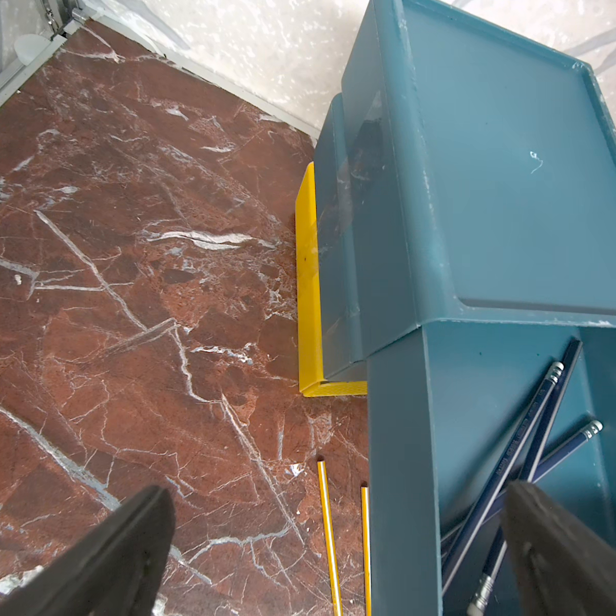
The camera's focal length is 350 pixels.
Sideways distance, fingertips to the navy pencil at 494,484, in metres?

Around 0.092 metres to the right.

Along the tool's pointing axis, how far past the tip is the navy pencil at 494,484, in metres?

Roughly 0.074 metres.

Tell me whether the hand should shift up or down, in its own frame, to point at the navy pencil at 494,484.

The gripper should go down.

